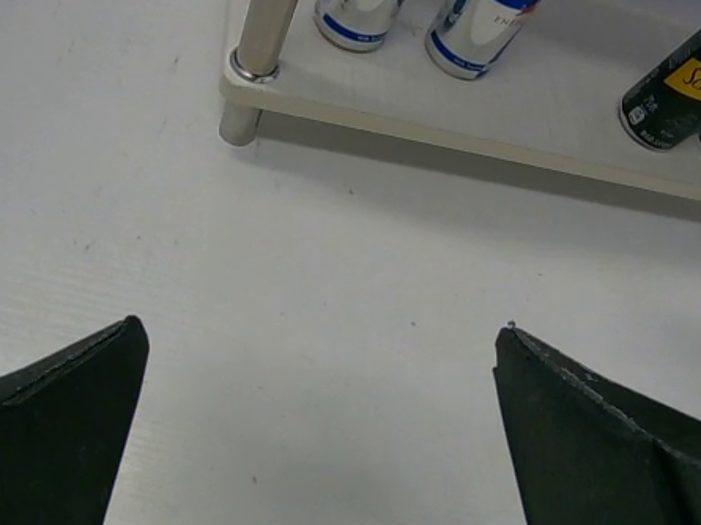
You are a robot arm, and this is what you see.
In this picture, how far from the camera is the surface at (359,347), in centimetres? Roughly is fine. 39 cm
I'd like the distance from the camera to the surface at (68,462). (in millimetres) 108 mm
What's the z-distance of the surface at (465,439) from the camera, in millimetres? 382 mm
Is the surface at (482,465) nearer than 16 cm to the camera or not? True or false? False
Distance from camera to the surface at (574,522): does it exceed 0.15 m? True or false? False
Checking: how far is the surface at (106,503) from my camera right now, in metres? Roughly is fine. 0.13 m
